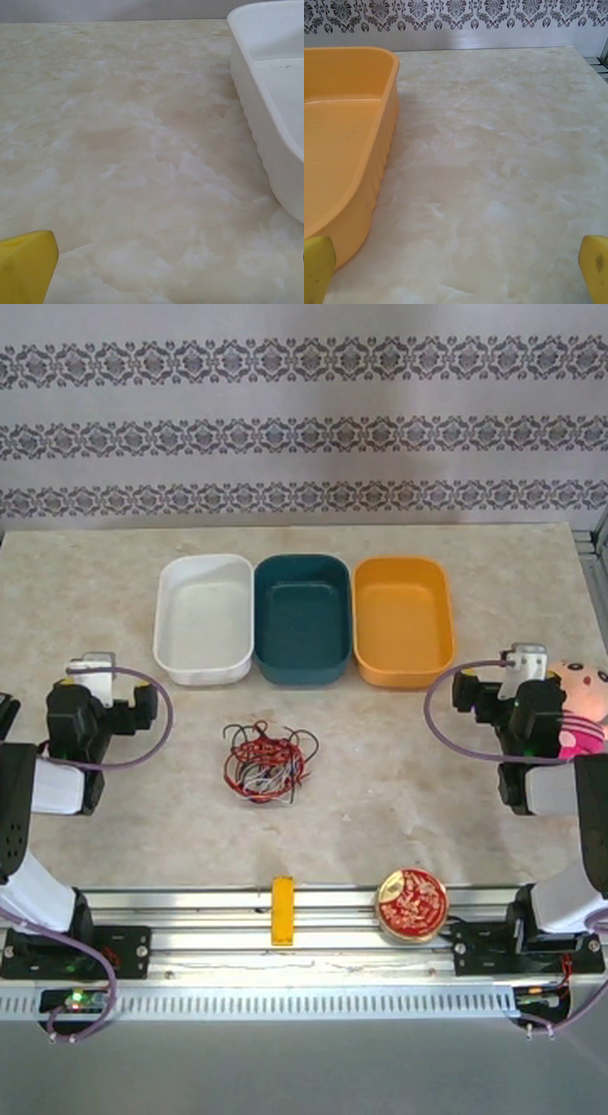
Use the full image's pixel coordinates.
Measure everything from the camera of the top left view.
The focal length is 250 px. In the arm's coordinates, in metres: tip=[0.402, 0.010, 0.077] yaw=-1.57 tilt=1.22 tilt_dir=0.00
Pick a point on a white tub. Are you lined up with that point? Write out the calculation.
White tub: at (284, 158)
Where the gripper would land if lowered vertically: (178, 293)
Gap right in the picture ≈ 0.058 m
Gap up in the picture ≈ 0.054 m
Picture right, in the arm's axes = (cos(yaw), sin(yaw)) = (cos(-1.57), sin(-1.57)) = (0.001, -1.000)
Picture up, in the arm's axes = (-sin(yaw), cos(yaw)) = (1.000, 0.001)
Move = gap right · picture right + gap up · picture up = 0.058 · (0.001, -1.000) + 0.054 · (1.000, 0.001) = (0.054, -0.058) m
Target = tip + move = (0.402, 0.010) + (0.054, -0.058) = (0.456, -0.048) m
Distance to move = √(0.054² + (-0.058)²) = 0.079 m
Lined up (within 0.02 m)? 0.079 ≥ 0.02, so no
